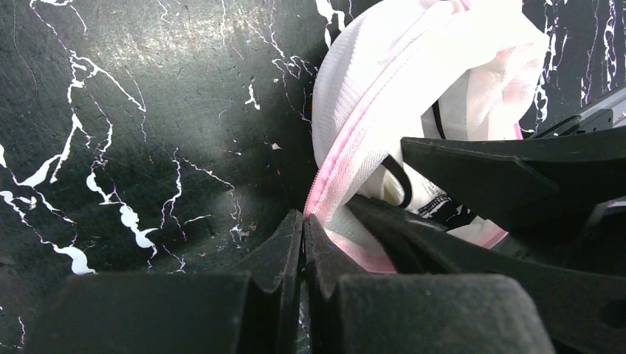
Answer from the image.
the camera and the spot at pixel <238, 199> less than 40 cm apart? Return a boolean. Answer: True
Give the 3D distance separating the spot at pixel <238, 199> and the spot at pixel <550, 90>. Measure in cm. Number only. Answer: 37.5
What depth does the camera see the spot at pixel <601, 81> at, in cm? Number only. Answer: 41.3
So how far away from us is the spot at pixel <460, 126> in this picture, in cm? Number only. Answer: 21.3
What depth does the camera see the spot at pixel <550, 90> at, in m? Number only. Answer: 0.360
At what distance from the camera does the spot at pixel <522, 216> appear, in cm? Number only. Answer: 15.5
